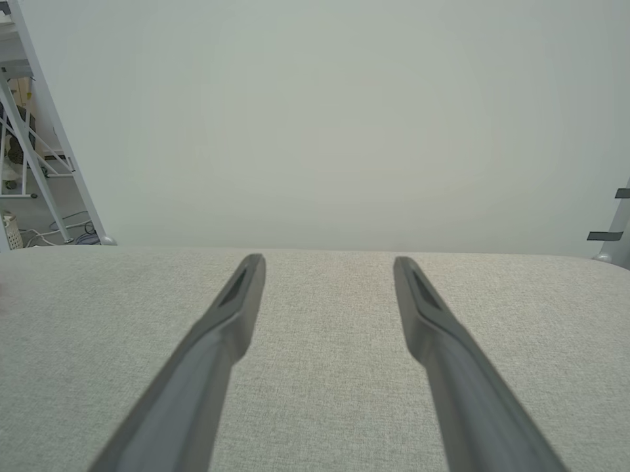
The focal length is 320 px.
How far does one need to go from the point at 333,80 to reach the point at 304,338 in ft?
1.542

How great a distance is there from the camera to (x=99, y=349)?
321 millimetres

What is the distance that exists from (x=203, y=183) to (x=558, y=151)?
72.2 centimetres

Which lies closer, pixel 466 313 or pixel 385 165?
pixel 466 313

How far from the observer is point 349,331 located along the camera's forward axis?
32.6cm

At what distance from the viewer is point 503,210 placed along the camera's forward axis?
25.60 inches

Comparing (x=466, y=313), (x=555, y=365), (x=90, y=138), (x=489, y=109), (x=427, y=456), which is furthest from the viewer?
(x=90, y=138)

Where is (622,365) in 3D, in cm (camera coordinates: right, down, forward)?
(27.7, 11.7, 27.6)

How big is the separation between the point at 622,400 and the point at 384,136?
0.506 metres

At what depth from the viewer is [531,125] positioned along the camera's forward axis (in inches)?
22.35

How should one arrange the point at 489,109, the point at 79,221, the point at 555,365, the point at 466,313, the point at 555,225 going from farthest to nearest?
the point at 79,221 > the point at 555,225 > the point at 489,109 > the point at 466,313 > the point at 555,365

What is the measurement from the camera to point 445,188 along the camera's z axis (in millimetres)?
647

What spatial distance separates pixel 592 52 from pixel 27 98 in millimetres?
3000

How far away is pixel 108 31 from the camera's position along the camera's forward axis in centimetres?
60.5

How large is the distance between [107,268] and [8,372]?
0.188 meters

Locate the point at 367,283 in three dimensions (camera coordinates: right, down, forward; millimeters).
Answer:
(65, 60, 403)

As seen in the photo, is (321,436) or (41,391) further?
(41,391)

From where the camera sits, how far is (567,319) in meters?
0.331

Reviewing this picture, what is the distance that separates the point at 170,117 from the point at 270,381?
603mm

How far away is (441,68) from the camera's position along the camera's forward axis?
21.56 inches

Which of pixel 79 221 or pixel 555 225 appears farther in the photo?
pixel 79 221

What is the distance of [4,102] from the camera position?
118.5 cm

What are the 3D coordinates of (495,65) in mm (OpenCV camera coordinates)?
(305, -289, 533)
